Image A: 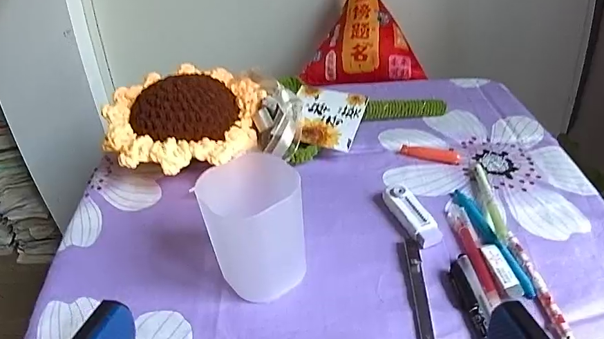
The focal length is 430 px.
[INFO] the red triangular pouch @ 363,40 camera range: 0.65 meters
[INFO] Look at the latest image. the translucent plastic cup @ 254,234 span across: 0.07 meters
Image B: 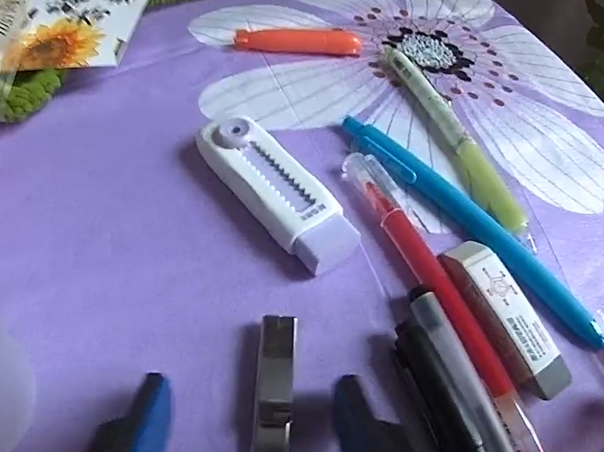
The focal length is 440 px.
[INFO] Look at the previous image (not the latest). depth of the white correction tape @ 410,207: 0.39 meters
